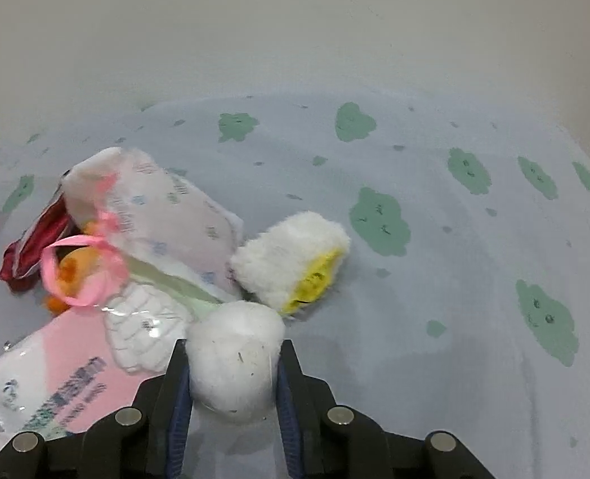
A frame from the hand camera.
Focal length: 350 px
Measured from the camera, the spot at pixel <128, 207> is 154 millimeters away.
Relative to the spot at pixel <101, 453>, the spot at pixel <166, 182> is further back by 128 millimeters.
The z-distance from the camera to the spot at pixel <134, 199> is 158 millimeters.
